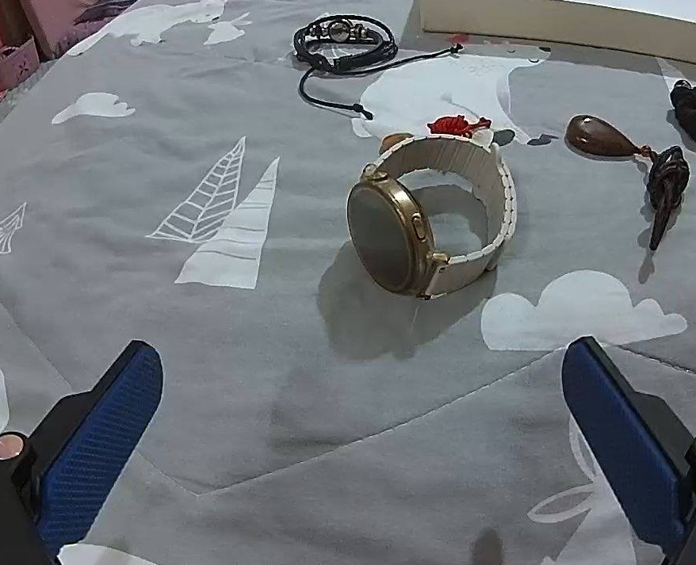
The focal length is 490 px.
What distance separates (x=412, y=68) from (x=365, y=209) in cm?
16.7

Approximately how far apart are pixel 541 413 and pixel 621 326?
0.05m

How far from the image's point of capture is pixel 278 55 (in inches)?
12.63

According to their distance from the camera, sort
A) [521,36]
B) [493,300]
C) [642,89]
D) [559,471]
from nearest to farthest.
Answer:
1. [559,471]
2. [493,300]
3. [642,89]
4. [521,36]

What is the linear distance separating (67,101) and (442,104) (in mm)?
278

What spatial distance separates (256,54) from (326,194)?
0.17 m

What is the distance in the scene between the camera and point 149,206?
0.742ft

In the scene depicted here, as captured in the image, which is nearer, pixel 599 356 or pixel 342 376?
pixel 599 356

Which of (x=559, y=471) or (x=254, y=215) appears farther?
(x=254, y=215)

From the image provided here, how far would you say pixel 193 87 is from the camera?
300 mm

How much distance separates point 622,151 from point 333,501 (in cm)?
21.1

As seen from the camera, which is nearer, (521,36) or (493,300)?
(493,300)

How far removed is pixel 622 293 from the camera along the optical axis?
0.554ft

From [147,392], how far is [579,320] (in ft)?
0.47

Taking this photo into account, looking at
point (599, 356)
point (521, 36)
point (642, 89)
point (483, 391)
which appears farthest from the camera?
point (521, 36)

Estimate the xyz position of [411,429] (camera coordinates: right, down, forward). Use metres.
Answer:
(0.019, 0.047, 0.149)

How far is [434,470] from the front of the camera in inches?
5.51

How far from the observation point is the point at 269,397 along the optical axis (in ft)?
0.53

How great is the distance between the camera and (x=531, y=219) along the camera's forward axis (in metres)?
0.20

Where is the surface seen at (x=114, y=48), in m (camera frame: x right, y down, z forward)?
(-0.215, -0.204, 0.371)

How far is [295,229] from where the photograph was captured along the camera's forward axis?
20.9cm

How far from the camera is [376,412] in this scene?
15.4 centimetres

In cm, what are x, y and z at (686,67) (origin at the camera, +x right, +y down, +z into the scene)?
(25.2, -14.9, 27.3)
